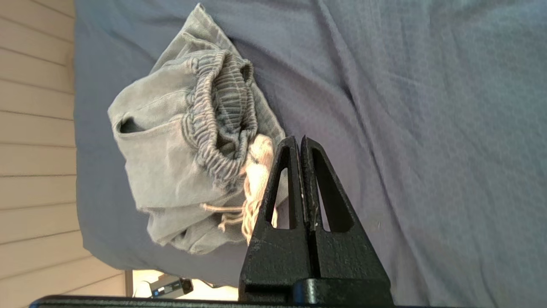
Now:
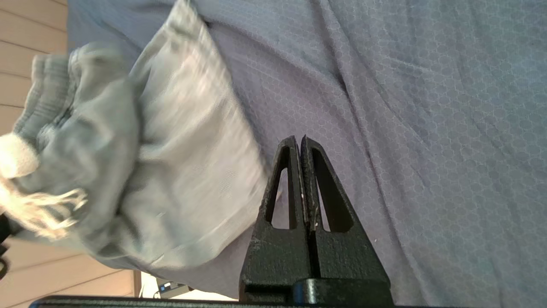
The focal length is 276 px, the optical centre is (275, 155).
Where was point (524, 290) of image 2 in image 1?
[498, 260]
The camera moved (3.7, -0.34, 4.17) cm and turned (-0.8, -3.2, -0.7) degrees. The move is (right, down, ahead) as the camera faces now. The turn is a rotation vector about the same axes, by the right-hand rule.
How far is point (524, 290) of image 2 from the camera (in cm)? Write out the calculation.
In image 1: (498, 260)
Lens distortion: small
With the camera's turn undone = (498, 260) rotated by (0.8, 3.2, 0.7) degrees = (522, 264)
Shift in y = 264 - 290 = -26 px
Pixels from centre = 264 - 155 = 109 px
Depth = (focal length × move down - pixels from centre × move ahead) / shift = (276 × (-0.34) - 109 × 4.17) / (-26) = (-93.84 - 454.53) / (-26) = -548.37 / (-26) = 21.1 cm
